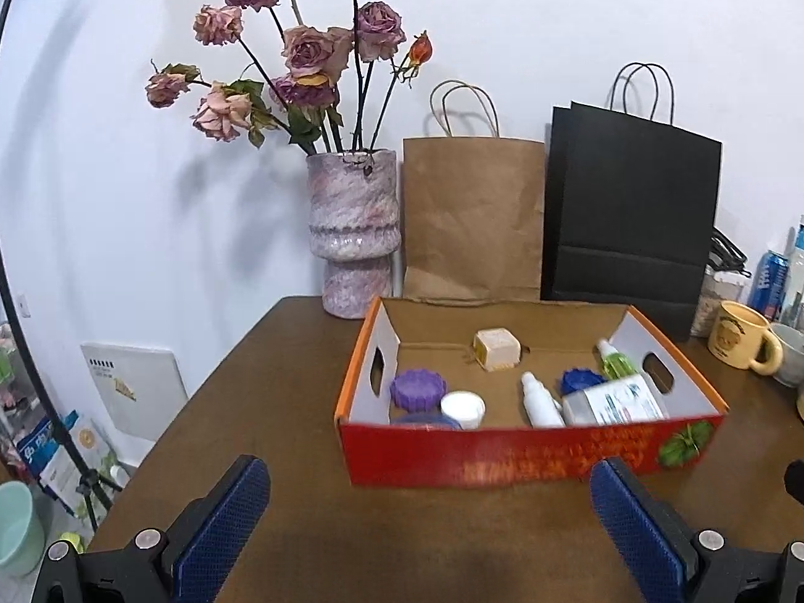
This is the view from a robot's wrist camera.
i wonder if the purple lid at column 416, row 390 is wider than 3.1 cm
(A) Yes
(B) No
A
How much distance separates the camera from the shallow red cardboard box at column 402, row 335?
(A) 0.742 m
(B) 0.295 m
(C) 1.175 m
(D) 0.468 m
D
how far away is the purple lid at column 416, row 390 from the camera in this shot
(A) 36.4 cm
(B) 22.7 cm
A
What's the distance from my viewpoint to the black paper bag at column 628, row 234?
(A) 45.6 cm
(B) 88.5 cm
A
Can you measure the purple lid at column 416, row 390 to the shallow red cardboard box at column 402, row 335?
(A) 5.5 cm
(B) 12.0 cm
B
